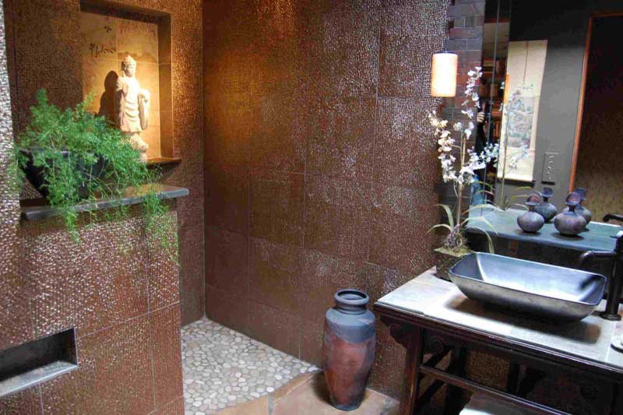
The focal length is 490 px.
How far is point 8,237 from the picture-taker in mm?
1642

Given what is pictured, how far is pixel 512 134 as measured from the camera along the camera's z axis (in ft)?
7.82

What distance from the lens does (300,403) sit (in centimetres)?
286

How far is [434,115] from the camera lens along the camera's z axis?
256 centimetres

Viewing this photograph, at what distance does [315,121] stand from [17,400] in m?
2.11

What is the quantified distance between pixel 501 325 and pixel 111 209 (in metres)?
1.57

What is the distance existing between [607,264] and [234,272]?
245 centimetres

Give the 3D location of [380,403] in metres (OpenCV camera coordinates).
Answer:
(0.41, 1.16, 2.88)

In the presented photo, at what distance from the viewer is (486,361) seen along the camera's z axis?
2555 mm

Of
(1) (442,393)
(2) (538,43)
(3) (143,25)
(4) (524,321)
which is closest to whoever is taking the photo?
(4) (524,321)

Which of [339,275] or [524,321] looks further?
[339,275]

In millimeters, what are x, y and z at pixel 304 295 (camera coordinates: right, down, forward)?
(-45, 597, 3289)

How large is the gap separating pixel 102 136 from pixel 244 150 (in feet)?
5.48

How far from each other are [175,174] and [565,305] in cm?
272

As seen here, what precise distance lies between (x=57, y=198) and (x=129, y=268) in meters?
0.47

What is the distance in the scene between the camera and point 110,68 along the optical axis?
322 centimetres

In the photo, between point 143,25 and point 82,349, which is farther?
point 143,25

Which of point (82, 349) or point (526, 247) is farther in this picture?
point (526, 247)

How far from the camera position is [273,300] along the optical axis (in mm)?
3471

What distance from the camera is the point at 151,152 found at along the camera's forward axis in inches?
141

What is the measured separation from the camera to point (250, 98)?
338 cm

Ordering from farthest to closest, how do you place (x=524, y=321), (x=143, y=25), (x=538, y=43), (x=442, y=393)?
(x=143, y=25) > (x=442, y=393) > (x=538, y=43) > (x=524, y=321)

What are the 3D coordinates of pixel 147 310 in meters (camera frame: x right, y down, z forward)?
(-0.72, 0.45, 2.13)
